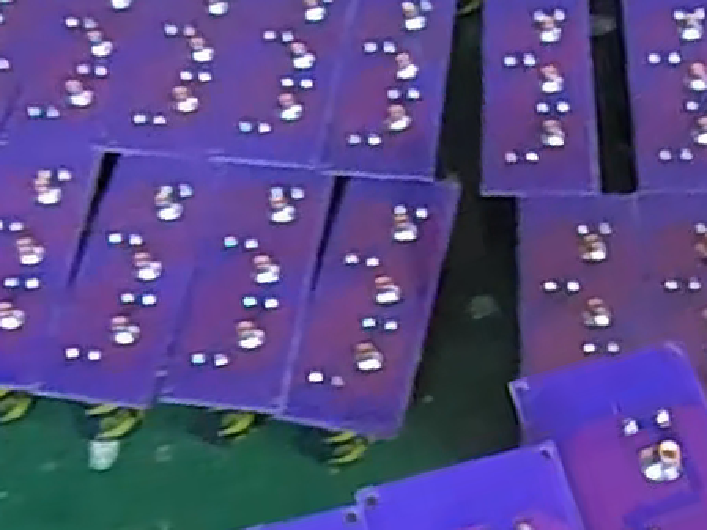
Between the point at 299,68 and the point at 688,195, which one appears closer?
the point at 688,195

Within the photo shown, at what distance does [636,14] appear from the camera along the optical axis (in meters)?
0.591

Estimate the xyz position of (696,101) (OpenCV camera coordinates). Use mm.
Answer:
(172, -82, 552)

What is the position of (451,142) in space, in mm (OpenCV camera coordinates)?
(49, -61, 553)

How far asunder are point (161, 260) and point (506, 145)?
0.580 feet

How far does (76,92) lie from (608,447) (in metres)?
0.378

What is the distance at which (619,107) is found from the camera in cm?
55.4

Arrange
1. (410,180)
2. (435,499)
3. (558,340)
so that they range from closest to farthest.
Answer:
1. (435,499)
2. (558,340)
3. (410,180)

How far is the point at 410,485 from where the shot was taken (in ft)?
0.923

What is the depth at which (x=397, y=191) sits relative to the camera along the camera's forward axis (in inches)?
20.95

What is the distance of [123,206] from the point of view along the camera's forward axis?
0.536 meters

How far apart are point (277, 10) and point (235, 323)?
202mm

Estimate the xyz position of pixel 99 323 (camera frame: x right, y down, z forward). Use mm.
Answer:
(-114, 26, 497)

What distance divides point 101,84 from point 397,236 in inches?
7.36

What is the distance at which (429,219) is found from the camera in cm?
52.1

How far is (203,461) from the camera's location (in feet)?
1.686

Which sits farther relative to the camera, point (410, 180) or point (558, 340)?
point (410, 180)

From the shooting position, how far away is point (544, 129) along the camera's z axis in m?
0.544

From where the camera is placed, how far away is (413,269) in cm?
50.6

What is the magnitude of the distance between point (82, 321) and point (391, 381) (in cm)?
14.3

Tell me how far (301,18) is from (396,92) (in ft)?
0.248

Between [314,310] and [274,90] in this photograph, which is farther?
[274,90]

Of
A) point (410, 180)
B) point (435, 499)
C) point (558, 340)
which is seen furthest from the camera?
point (410, 180)
